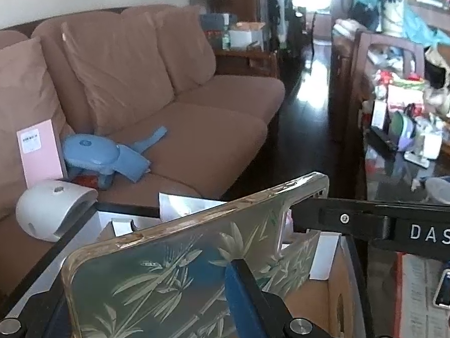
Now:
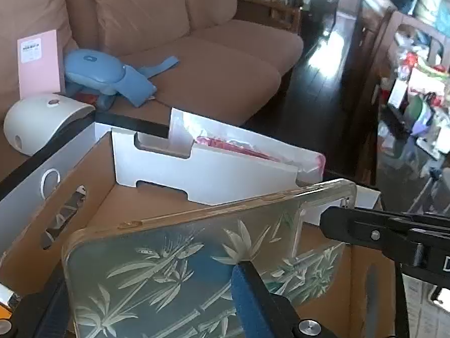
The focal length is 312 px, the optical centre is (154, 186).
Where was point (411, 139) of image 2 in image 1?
[399, 155]
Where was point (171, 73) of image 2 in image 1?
[163, 143]
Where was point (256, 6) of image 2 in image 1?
[234, 58]
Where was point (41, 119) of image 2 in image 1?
[49, 206]
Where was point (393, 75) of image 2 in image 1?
[372, 97]
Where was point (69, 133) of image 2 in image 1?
[77, 224]
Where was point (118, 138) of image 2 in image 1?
[118, 226]
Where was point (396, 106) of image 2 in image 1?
[379, 126]
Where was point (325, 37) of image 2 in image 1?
[308, 69]
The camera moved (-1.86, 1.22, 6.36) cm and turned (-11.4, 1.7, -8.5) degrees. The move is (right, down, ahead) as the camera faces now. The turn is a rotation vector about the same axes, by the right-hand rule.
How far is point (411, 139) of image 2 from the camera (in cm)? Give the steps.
Match in image 1: (399, 155)
Lens distortion: too large to triangulate
Depth by eye ≈ 83.2 cm
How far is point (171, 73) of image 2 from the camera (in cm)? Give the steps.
Match in image 1: (163, 143)
Lens distortion: too large to triangulate
Depth by eye ≈ 95.1 cm
